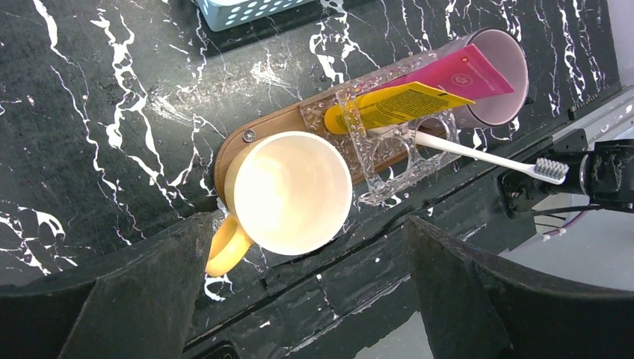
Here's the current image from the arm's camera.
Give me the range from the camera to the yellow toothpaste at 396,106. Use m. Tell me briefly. The camera is separated from the yellow toothpaste at 396,106 by 0.215 metres.
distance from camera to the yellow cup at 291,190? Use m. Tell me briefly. In camera coordinates, the yellow cup at 291,190 has a depth of 0.236 metres.
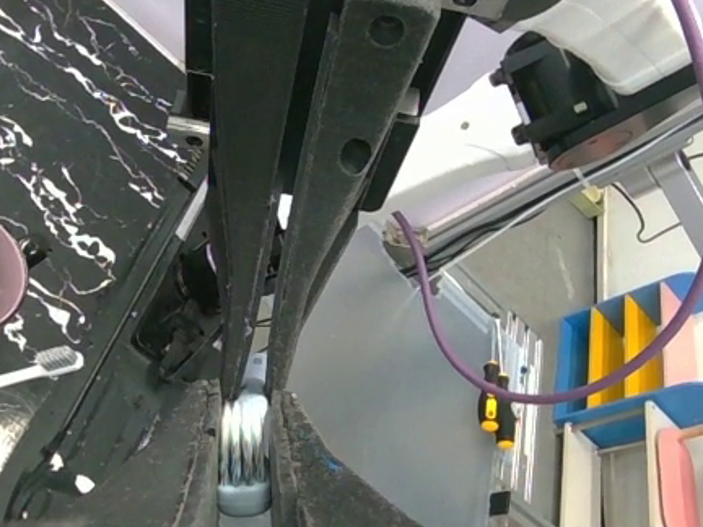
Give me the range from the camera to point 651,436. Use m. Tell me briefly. The camera is separated from point 651,436 by 2.370 metres.
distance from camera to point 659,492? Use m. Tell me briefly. In camera coordinates, point 659,492 has a depth of 2.210 metres.
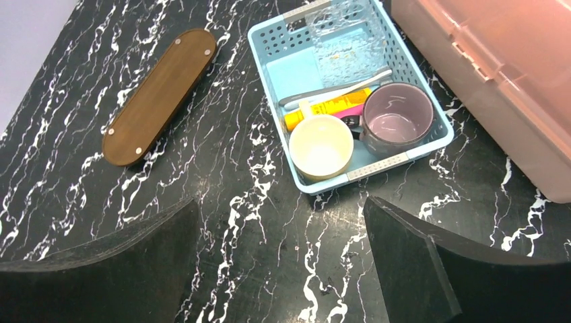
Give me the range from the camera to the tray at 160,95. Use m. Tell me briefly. The camera is separated from the tray at 160,95 by 0.543 metres.
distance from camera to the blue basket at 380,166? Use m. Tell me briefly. In camera coordinates, the blue basket at 380,166 has a depth of 0.365 metres.
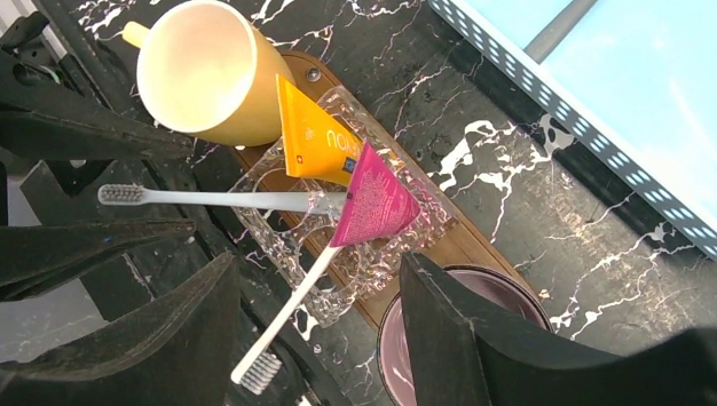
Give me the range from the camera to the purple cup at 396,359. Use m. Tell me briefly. The camera is separated from the purple cup at 396,359 by 0.263 metres.
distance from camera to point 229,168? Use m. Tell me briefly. In camera coordinates, point 229,168 has a depth of 0.420 metres.
